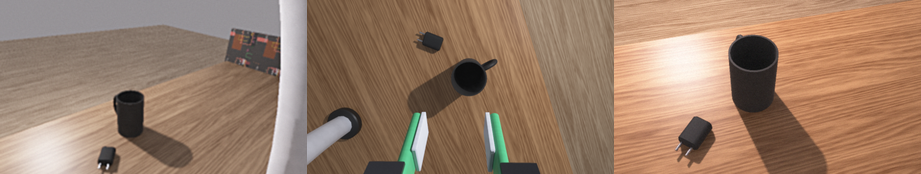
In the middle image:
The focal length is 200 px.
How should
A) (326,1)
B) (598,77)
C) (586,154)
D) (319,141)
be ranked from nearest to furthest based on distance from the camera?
(319,141), (326,1), (598,77), (586,154)

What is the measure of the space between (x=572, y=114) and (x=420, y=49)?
114.6cm

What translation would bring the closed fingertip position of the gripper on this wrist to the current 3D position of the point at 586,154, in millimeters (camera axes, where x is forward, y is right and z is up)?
(1192, 846, -431)

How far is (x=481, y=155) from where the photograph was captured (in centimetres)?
56.9

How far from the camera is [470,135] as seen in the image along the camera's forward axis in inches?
22.00

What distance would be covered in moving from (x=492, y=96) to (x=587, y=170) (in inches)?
48.78

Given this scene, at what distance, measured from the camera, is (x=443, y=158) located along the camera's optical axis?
0.576 m

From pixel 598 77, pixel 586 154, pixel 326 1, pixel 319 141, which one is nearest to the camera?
pixel 319 141

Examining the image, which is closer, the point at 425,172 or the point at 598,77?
the point at 425,172

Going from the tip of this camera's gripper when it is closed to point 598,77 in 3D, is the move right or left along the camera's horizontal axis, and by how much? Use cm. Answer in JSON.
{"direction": "right", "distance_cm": 85.5}

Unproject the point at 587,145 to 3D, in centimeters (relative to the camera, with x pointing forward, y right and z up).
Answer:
(129.8, 84.4, -38.3)

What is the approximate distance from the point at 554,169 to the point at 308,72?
2.455 ft

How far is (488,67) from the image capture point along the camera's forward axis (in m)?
0.424

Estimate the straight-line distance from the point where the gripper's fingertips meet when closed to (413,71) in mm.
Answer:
434

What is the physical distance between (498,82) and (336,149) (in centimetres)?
51.3

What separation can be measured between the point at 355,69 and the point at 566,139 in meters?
1.311

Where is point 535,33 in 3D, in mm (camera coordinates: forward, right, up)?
(1178, 450, 326)

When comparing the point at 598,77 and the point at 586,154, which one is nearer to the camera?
the point at 598,77

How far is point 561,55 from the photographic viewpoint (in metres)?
1.196

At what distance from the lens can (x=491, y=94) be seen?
534mm

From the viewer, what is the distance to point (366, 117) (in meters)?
0.561

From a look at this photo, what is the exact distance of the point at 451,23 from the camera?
1.651ft

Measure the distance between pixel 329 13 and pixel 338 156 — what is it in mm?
409

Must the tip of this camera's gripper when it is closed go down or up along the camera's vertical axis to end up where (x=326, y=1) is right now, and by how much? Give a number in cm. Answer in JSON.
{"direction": "up", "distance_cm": 24.2}

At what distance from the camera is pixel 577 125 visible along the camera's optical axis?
50.21 inches

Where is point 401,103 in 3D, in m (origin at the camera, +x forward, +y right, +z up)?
(0.549, -0.166, -0.045)
